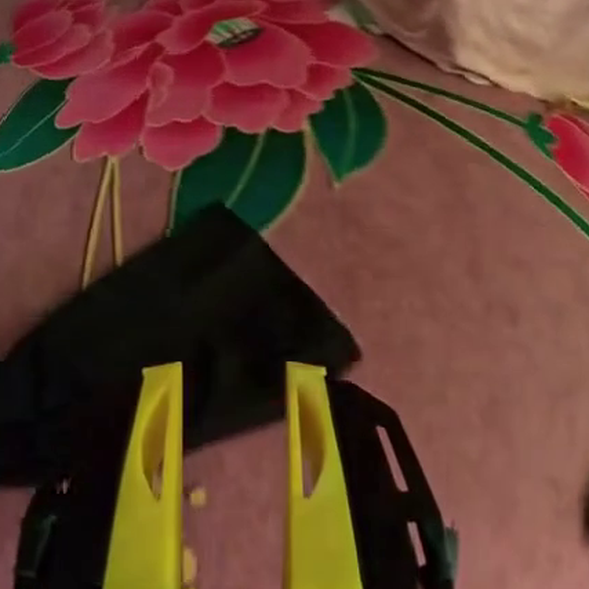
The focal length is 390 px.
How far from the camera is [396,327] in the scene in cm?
38.4

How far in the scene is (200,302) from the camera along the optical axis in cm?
36.9

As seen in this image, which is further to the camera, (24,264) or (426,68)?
(426,68)

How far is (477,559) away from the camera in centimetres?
29.7

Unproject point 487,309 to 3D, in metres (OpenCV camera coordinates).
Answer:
(0.210, 0.009, 0.400)

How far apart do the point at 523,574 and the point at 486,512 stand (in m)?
0.089

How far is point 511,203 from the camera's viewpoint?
462mm

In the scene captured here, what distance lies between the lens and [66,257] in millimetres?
398

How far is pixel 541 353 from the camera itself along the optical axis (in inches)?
15.16

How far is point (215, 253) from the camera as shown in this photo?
0.396 m

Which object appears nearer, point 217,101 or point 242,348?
point 242,348

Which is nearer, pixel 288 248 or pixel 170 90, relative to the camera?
pixel 288 248

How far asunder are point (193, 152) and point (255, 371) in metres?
0.291

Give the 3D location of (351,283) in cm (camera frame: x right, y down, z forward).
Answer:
(5.8, -1.2, 40.0)

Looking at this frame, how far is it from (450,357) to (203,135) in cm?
39.2

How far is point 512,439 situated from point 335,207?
1.011 ft

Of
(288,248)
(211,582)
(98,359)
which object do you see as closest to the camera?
(211,582)

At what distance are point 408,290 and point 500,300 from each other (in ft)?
0.359

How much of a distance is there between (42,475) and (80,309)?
173 millimetres

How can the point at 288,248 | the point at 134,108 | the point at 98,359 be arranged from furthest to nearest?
the point at 134,108 > the point at 288,248 > the point at 98,359

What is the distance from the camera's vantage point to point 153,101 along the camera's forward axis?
1.658ft

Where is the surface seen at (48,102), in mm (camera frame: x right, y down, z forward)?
(-371, -328, 509)

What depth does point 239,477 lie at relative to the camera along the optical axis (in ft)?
1.037
